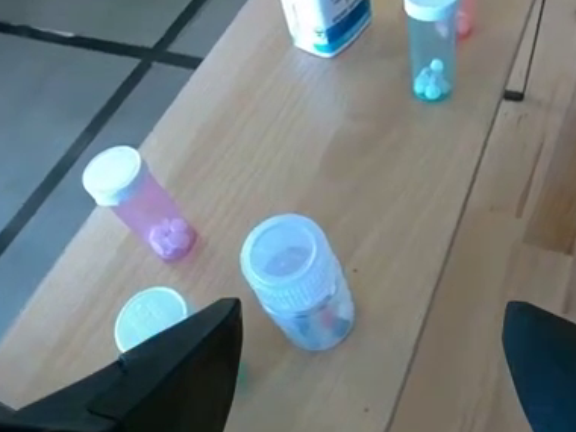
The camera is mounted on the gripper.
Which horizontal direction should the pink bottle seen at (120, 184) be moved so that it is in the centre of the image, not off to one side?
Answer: Right.
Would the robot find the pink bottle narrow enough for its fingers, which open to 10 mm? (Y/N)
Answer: N.
